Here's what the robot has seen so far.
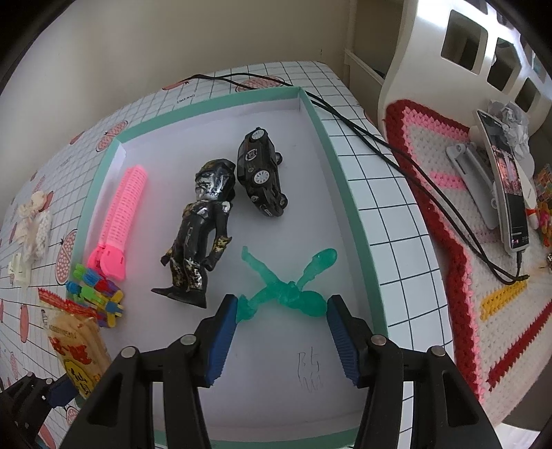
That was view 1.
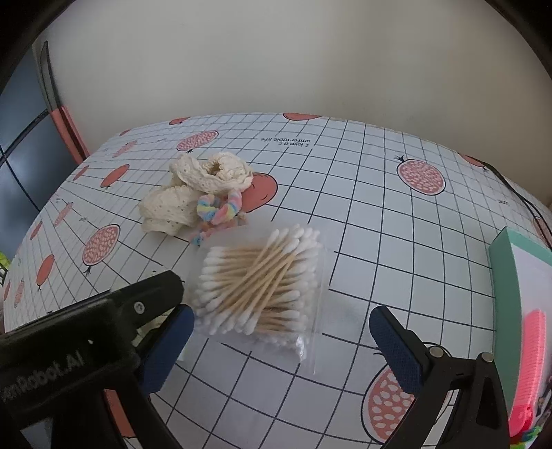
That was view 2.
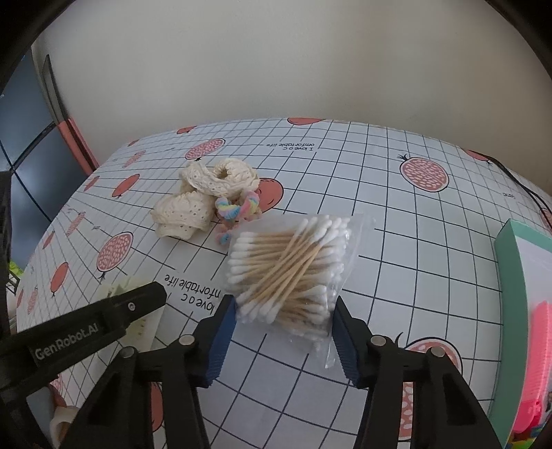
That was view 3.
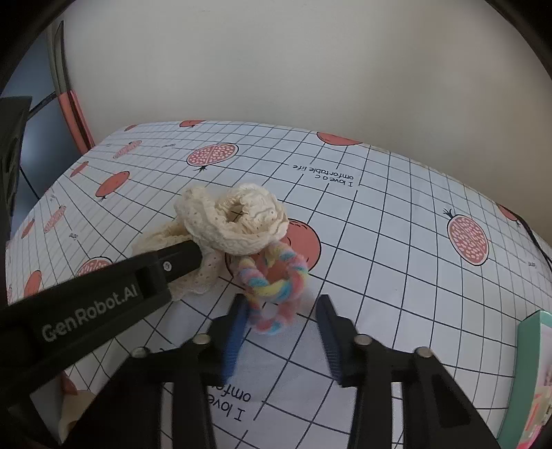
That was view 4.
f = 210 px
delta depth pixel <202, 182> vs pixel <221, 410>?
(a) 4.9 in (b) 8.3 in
a
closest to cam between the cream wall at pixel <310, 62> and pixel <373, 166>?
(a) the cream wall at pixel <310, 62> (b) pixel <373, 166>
b
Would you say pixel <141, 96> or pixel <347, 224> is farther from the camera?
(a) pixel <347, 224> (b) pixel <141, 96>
b
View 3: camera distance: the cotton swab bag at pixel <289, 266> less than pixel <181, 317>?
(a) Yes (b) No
a
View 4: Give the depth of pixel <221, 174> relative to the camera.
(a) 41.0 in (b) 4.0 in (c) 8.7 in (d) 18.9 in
c
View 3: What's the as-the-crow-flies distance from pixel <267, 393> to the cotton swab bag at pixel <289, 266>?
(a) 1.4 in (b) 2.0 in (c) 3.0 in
c
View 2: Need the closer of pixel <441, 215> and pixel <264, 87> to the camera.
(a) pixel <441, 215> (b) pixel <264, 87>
a
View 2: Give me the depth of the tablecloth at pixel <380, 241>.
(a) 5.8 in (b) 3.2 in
a
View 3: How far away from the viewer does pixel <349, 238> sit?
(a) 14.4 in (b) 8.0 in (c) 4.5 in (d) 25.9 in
c
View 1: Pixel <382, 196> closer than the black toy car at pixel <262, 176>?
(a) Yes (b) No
b
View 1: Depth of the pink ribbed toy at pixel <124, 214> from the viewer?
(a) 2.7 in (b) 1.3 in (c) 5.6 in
c
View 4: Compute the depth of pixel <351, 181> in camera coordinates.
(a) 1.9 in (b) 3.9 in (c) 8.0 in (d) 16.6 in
c
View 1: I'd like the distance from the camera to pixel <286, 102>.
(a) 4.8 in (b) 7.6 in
b
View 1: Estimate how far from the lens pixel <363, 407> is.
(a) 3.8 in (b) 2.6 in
a
